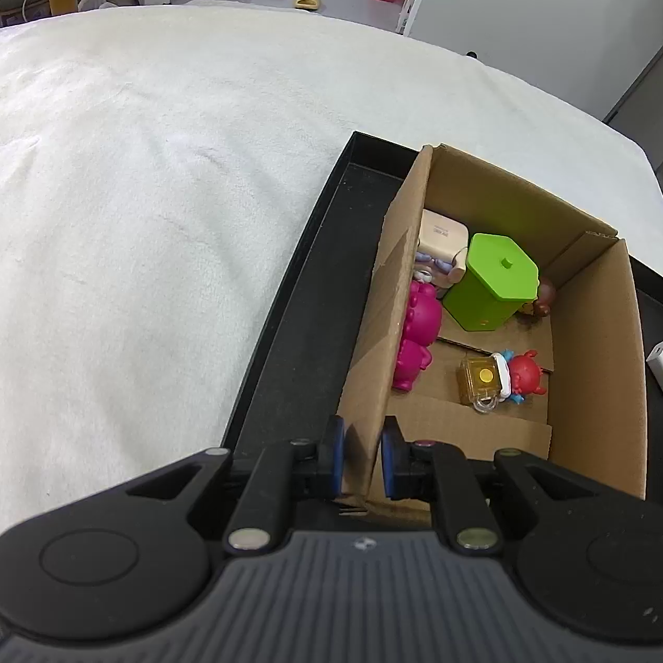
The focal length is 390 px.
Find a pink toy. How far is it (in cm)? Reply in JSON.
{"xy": [424, 312], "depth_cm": 21.5}
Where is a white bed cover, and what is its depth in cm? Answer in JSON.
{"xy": [142, 161], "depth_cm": 26.3}
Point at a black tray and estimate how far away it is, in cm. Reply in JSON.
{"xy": [290, 390], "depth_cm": 22.1}
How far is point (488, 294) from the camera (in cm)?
22.0
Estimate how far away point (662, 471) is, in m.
0.266
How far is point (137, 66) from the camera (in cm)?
31.7
